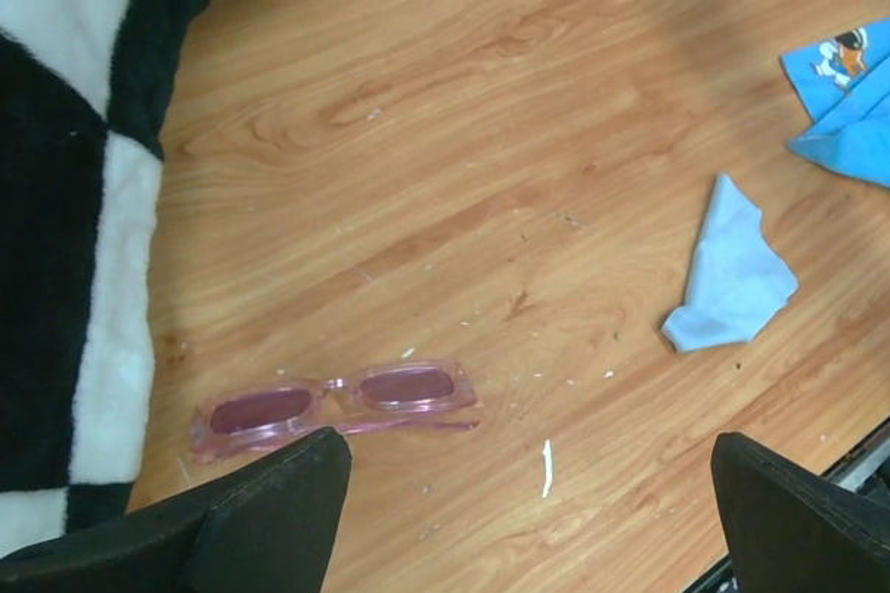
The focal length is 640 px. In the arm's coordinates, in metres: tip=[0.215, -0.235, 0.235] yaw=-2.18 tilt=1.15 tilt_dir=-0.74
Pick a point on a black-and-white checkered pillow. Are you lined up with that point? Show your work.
Black-and-white checkered pillow: at (34, 77)
Spot straight below the gripper: (422, 488)
Offset right in the picture ≈ -0.157 m
Offset up in the picture ≈ 0.127 m
Picture right, in the arm's axes = (cos(yaw), sin(yaw)) = (cos(-2.18), sin(-2.18)) = (-0.572, -0.820)
Picture up, in the arm's axes = (-sin(yaw), cos(yaw)) = (0.820, -0.572)
Move = offset right · picture right + offset up · picture up = -0.157 · (-0.572, -0.820) + 0.127 · (0.820, -0.572) = (0.194, 0.056) m
New position = tip + move = (0.215, -0.235) + (0.194, 0.056) = (0.409, -0.179) m
Length of the move = √(0.194² + 0.056²) = 0.202 m
Lined up (within 0.02 m)? 0.202 ≥ 0.02, so no
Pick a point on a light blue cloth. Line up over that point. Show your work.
Light blue cloth: at (743, 283)
Spot straight below the gripper: (422, 488)
Offset right in the picture ≈ 0.211 m
Offset up in the picture ≈ 0.146 m
Picture right, in the arm's axes = (cos(yaw), sin(yaw)) = (cos(-2.18), sin(-2.18)) = (-0.572, -0.820)
Picture up, in the arm's axes = (-sin(yaw), cos(yaw)) = (0.820, -0.572)
Move = offset right · picture right + offset up · picture up = 0.211 · (-0.572, -0.820) + 0.146 · (0.820, -0.572) = (-0.001, -0.257) m
New position = tip + move = (0.215, -0.235) + (-0.001, -0.257) = (0.214, -0.492) m
Length of the move = √((-0.001)² + (-0.257)²) = 0.257 m
Lined up already (within 0.02 m)? 0.257 ≥ 0.02, so no
